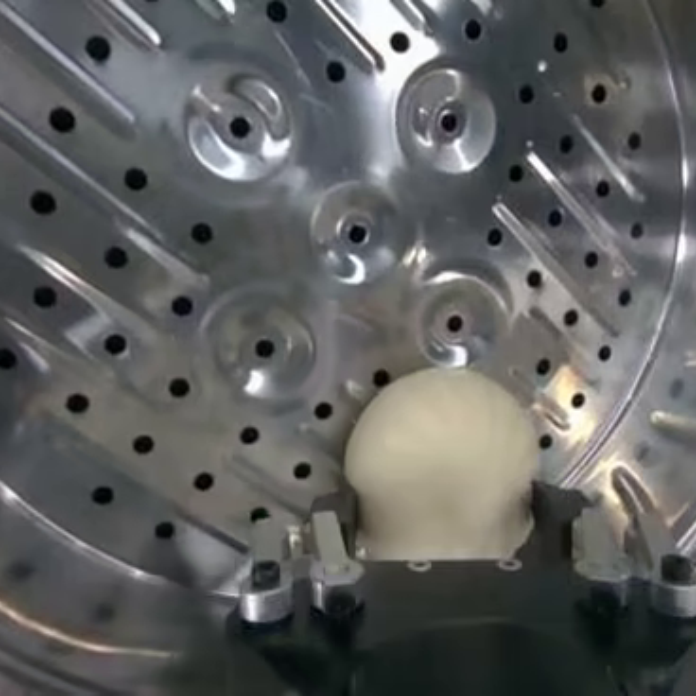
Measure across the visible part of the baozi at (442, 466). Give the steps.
True size ≈ 7.3 cm
Opposite edges: (345, 466), (538, 466)
Apparent size = 538 - 345 = 193 px
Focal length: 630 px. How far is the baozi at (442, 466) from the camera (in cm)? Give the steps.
Depth = focal length * true size / apparent size = 630 * 7.3 / 193 = 23.8 cm
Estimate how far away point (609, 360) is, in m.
0.268
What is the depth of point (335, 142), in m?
0.209
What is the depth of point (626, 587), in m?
0.152
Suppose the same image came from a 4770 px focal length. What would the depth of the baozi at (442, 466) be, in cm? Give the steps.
Depth = focal length * true size / apparent size = 4770 * 7.3 / 193 = 180.4 cm
